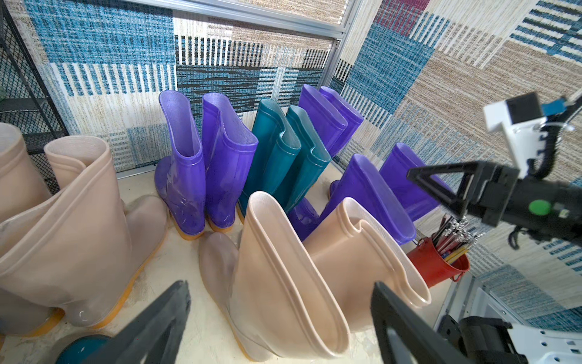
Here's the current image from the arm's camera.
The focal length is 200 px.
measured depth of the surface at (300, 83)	31.1 inches.
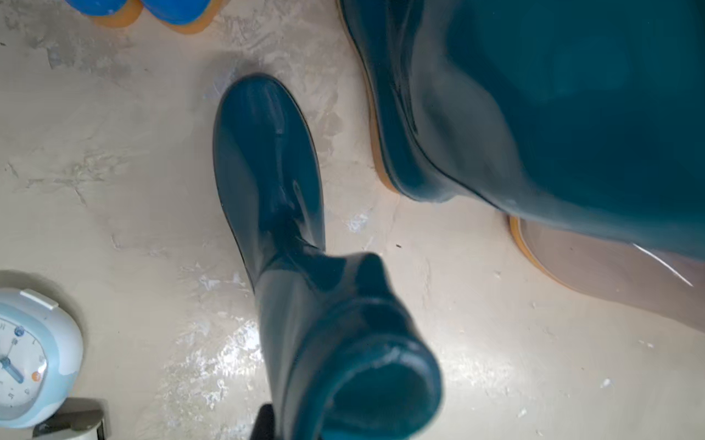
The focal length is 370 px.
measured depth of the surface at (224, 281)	12.5 inches.
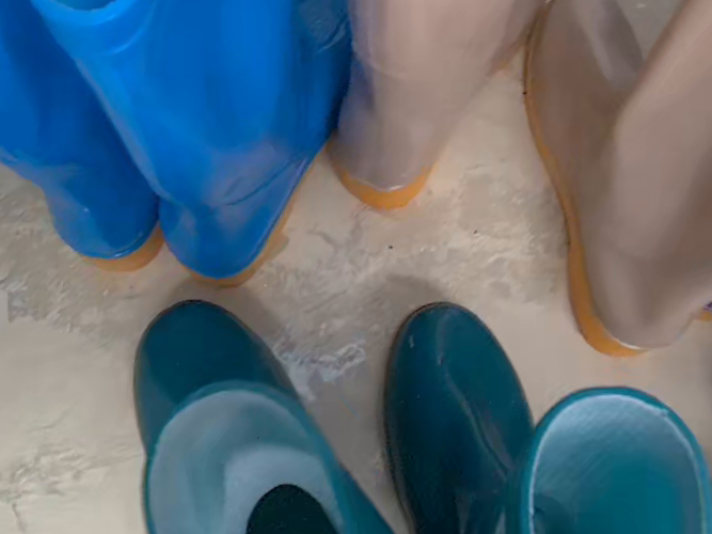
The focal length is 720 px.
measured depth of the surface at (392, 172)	17.0 inches.
